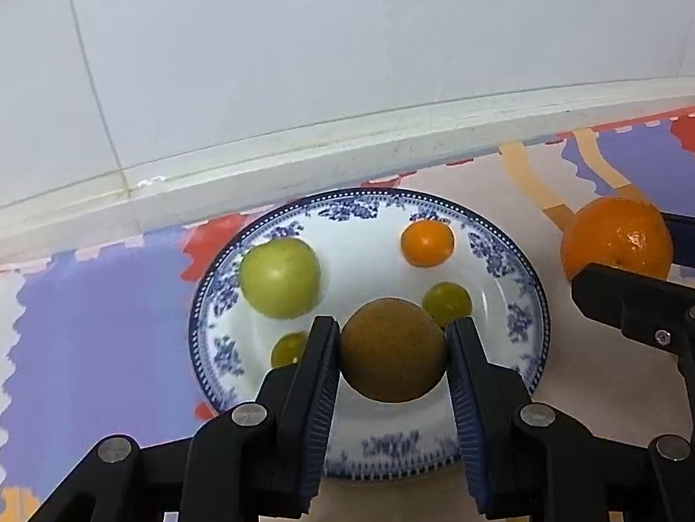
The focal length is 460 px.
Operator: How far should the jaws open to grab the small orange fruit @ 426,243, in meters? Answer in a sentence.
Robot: For the small orange fruit @ 426,243, the width is 0.036 m.
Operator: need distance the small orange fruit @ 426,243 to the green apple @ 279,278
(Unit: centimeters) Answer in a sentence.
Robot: The 3D distance between the small orange fruit @ 426,243 and the green apple @ 279,278 comes to 9.9 cm.
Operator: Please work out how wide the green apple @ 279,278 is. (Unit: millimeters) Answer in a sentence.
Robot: For the green apple @ 279,278, the width is 49 mm.
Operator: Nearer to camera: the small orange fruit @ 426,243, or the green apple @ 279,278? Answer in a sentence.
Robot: Checking the small orange fruit @ 426,243 against the green apple @ 279,278, the one with less depth is the green apple.
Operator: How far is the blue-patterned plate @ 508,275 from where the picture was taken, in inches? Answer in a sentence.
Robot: Along the camera's viewing axis, the blue-patterned plate @ 508,275 is 11.4 in out.
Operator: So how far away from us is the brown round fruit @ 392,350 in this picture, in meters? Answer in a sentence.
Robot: From the viewpoint of this photo, the brown round fruit @ 392,350 is 0.106 m away.
